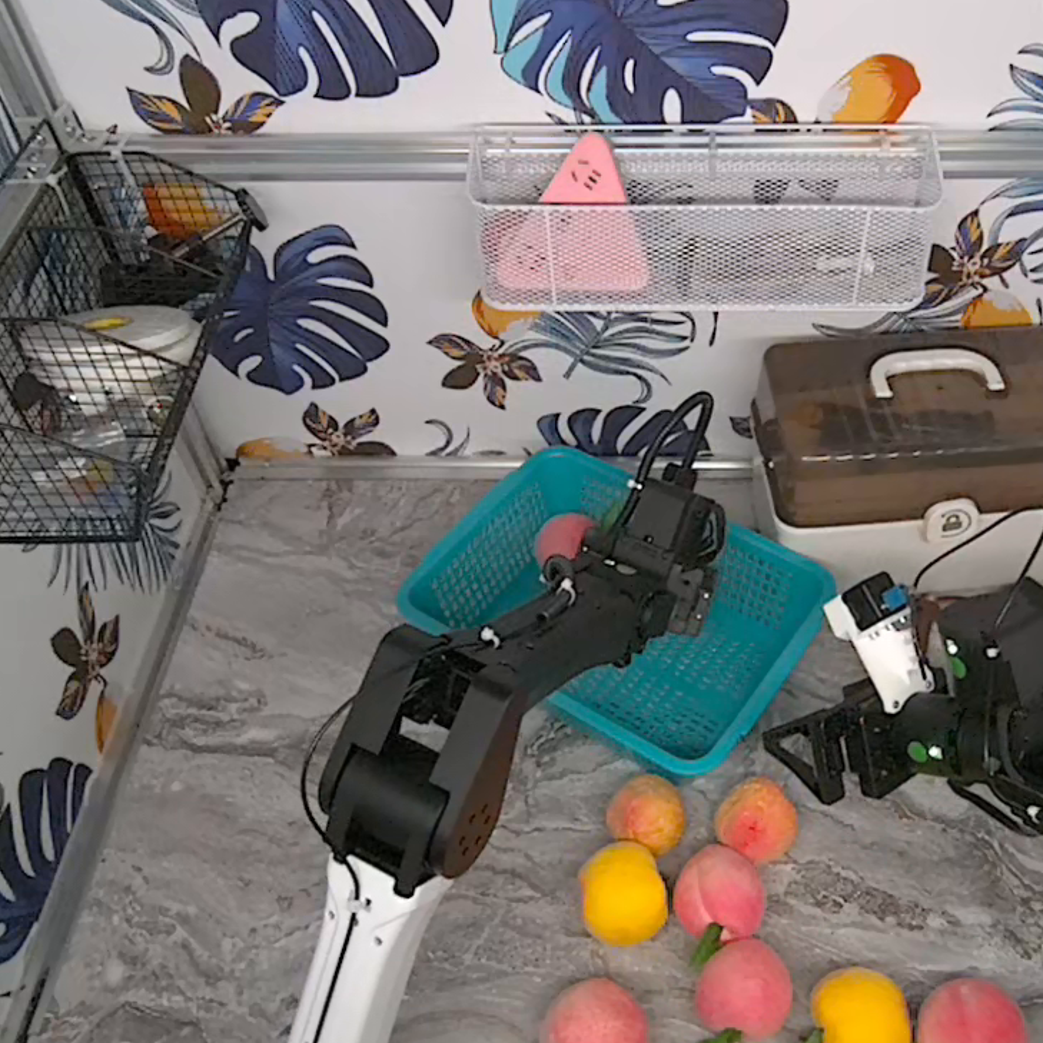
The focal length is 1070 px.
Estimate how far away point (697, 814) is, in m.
0.965
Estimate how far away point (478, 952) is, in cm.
88.9
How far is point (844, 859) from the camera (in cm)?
94.3
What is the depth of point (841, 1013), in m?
0.803
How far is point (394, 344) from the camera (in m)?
1.160
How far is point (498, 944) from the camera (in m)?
0.892
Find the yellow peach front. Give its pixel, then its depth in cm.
(864, 1019), 80.2 cm
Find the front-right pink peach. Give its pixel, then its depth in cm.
(970, 1032), 78.1 cm
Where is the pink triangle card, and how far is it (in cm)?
(570, 259), 90.4 cm
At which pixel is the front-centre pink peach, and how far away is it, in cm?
(746, 987), 80.6 cm
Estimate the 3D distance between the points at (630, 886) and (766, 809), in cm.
13.1
